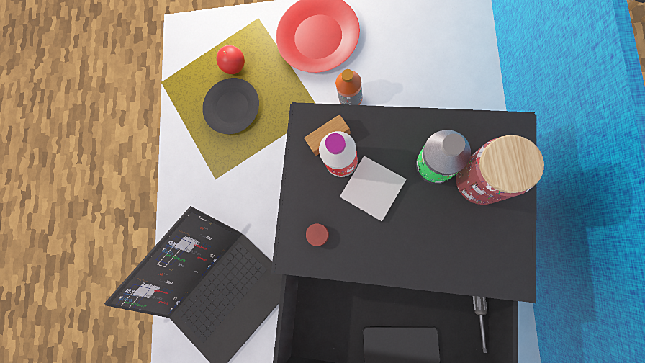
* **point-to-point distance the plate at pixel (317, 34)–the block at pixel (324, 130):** 56.8 cm
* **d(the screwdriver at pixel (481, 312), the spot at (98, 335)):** 206.3 cm
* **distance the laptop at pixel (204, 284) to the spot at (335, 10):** 89.6 cm
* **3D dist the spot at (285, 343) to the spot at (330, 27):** 88.3 cm
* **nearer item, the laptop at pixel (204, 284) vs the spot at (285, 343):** the spot at (285, 343)
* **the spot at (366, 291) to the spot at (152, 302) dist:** 56.9 cm
